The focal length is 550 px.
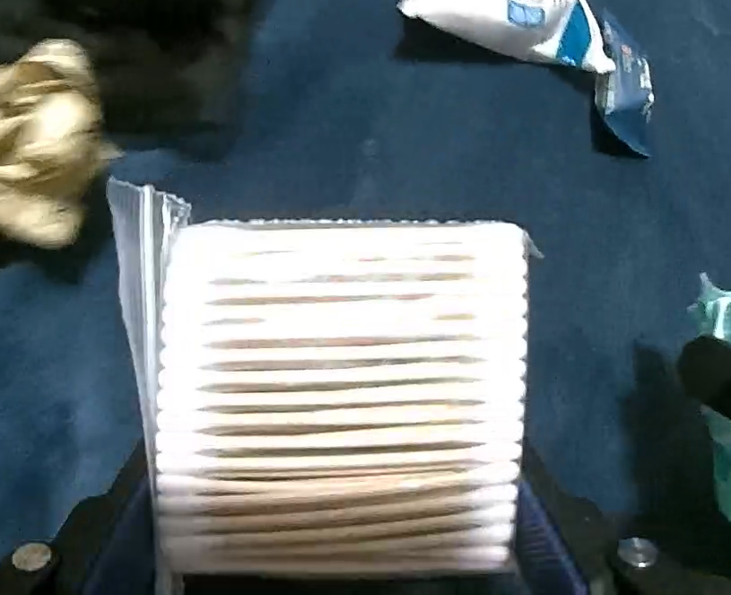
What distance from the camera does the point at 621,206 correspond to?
8.46 inches

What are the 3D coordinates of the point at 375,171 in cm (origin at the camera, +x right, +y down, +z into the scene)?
(0.4, -4.3, 18.5)

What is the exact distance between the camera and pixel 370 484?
96mm

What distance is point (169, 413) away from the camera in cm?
9.2

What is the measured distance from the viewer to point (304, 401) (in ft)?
0.315

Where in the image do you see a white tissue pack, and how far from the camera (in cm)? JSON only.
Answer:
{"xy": [498, 2], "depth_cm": 20.2}

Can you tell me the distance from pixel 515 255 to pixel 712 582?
0.072m

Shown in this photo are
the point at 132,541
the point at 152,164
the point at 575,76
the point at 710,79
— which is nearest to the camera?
the point at 132,541

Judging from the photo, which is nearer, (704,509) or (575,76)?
(704,509)

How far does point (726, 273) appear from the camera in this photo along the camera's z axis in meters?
0.225

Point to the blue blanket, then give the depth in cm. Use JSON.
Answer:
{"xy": [344, 137], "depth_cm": 18.6}

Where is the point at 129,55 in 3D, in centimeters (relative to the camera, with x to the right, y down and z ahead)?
(-6.6, -6.9, 13.5)

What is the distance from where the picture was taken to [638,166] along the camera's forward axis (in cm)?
22.5

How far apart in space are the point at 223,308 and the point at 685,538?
0.204m

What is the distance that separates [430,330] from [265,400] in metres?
0.033

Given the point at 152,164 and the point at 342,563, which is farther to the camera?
the point at 152,164

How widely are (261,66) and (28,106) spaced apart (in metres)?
0.088

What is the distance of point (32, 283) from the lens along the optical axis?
0.475 ft

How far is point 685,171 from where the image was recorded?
23.5cm

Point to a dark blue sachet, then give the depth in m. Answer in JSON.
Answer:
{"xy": [628, 93], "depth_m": 0.226}
